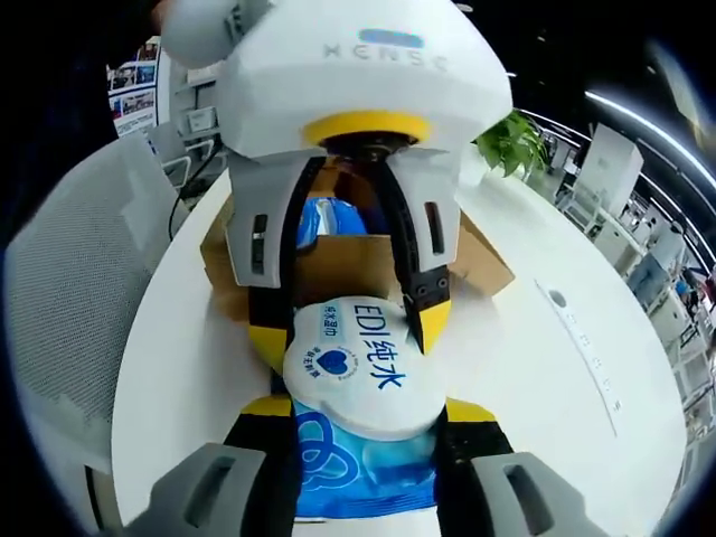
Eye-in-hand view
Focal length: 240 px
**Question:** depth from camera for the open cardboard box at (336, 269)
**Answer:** 7.1 in.

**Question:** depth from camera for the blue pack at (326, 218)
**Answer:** 8.9 in.

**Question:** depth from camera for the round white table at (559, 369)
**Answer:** 8.1 in.

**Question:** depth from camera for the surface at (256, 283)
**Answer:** 4.0 in.

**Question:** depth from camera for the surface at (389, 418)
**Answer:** 3.1 in.

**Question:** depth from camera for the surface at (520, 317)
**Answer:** 10.1 in.

